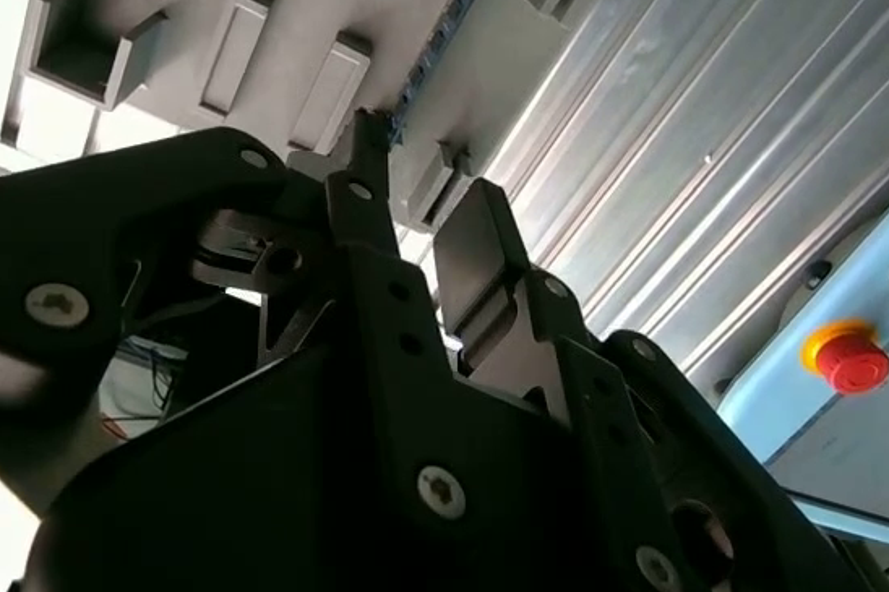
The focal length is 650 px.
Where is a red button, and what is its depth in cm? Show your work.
Position in the image: (850, 356)
Edges: (826, 325), (863, 394)
Span in the image = √((863 - 826)² + (394 - 325)²) = 78 px
Actual span ≈ 3.6 cm
Distance from the camera = focal length × actual span / span in the image = 650 × 3.6 / 78 = 30.0 cm
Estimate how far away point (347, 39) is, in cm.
28.2
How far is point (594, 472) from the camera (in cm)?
7.9
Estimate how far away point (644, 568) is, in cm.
6.9
